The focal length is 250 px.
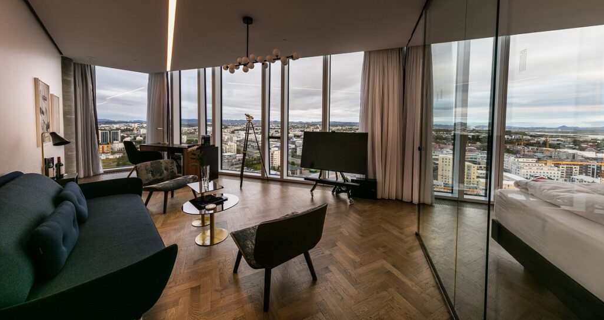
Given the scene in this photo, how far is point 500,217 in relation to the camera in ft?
3.82

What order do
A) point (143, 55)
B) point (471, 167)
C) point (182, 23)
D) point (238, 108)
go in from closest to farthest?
point (471, 167) → point (182, 23) → point (143, 55) → point (238, 108)

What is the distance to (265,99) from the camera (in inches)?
231

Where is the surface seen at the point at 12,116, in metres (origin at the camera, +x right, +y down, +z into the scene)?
(-2.95, -0.45, 2.52)

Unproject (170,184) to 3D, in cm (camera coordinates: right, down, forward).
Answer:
(-198, 36, 372)

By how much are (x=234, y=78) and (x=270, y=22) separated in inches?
125

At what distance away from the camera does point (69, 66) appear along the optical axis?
5.26 metres

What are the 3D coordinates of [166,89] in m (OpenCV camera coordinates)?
(-3.64, -1.89, 6.65)

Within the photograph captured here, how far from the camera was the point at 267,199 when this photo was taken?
4.37m

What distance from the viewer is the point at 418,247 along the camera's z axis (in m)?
2.65

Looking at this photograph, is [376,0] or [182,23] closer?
[376,0]

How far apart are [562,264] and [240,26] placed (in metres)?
3.88

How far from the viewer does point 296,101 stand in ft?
18.4

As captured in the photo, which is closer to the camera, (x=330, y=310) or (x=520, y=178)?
(x=520, y=178)

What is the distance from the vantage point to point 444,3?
2.16 metres

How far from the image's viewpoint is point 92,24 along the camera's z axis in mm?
3529

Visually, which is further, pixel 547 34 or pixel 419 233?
pixel 419 233

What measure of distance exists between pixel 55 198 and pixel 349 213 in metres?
3.24

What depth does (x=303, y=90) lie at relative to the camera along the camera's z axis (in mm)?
5508

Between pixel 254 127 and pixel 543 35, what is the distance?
5.53m

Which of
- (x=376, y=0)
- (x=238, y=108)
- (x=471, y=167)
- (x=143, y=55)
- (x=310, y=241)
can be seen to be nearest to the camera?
(x=471, y=167)

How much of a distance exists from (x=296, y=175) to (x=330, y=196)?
57.2 inches

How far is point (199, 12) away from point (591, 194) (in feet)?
12.3
